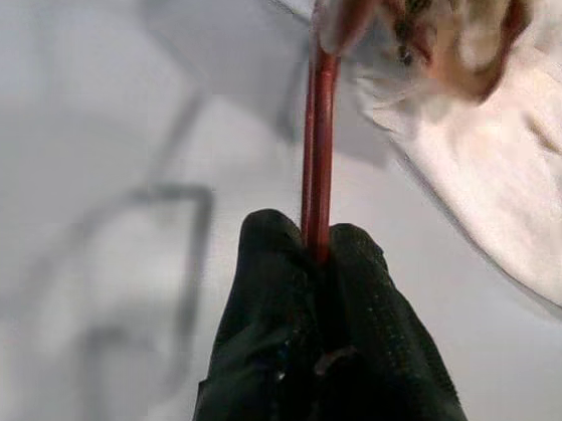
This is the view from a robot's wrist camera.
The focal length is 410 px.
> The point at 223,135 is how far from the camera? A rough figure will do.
176 mm
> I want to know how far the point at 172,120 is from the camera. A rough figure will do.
167 mm
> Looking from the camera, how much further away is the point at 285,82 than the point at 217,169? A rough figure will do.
35 mm
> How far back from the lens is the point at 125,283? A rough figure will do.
137 mm
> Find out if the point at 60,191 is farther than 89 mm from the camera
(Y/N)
Y
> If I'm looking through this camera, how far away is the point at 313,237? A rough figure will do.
83 mm
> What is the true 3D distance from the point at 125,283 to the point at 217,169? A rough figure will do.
59 mm
